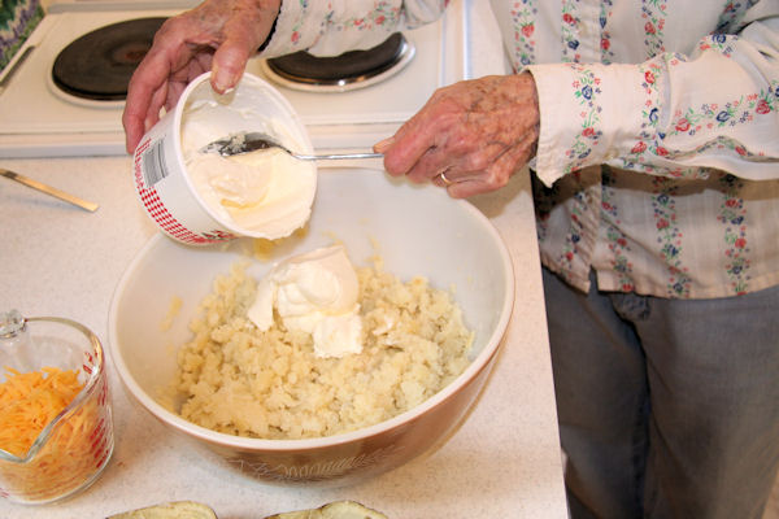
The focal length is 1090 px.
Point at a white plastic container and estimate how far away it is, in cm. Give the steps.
Location: (210, 126)
Edge pixels: (152, 218), (268, 83)
Apparent size = sqrt((268 - 152)^2 + (218 - 83)^2) = 178 px
True size ≈ 11.5 cm
Distance from the camera = focal length * true size / apparent size = 1090 * 11.5 / 178 = 70.4 cm
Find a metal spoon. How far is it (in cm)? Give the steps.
Location: (268, 144)
Edge pixels: (203, 147), (381, 156)
Apparent size = sqrt((381 - 203)^2 + (156 - 147)^2) = 178 px
True size ≈ 12.0 cm
Distance from the camera = focal length * true size / apparent size = 1090 * 12.0 / 178 = 73.5 cm
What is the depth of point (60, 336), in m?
0.711
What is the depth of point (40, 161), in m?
0.953
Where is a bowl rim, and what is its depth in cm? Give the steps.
Location: (334, 437)
Edge pixels: (127, 387), (501, 340)
Apparent size = sqrt((501 - 127)^2 + (387 - 340)^2) = 377 px
True size ≈ 21.8 cm
Distance from the camera = focal length * true size / apparent size = 1090 * 21.8 / 377 = 63.0 cm
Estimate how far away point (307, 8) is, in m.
0.846
